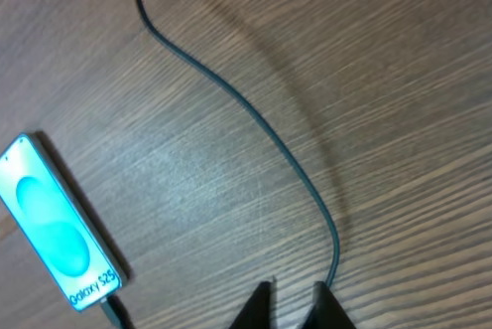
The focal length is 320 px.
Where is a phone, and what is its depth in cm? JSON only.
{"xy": [26, 180], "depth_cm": 26.0}
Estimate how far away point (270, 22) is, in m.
0.192
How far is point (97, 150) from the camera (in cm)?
24.5
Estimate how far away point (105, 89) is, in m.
0.233
